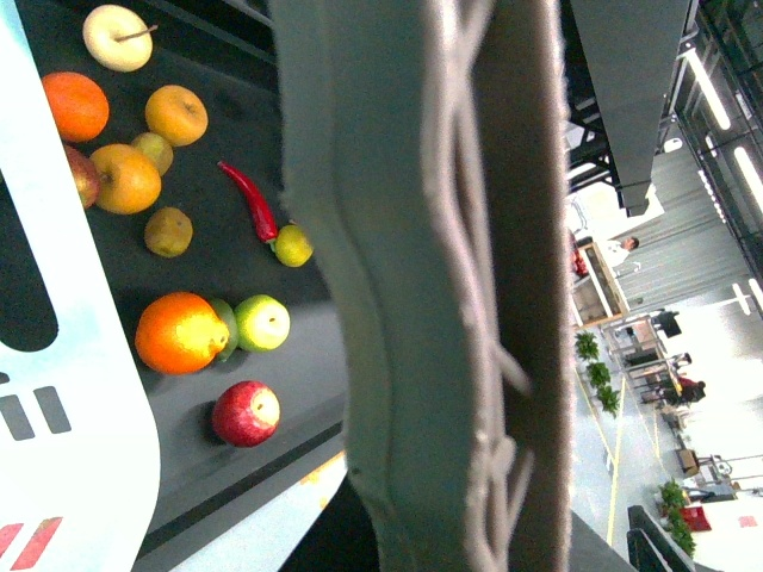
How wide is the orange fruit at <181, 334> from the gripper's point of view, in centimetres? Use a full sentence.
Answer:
The orange fruit at <181, 334> is approximately 9.1 centimetres in width.
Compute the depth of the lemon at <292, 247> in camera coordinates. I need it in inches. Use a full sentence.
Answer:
The z-distance from the camera to the lemon at <292, 247> is 30.7 inches.
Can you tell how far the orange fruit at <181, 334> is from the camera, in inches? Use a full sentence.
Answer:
From where the picture was taken, the orange fruit at <181, 334> is about 20.3 inches away.
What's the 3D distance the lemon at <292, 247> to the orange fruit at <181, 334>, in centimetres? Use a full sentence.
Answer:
distance from the lemon at <292, 247> to the orange fruit at <181, 334> is roughly 29.8 centimetres
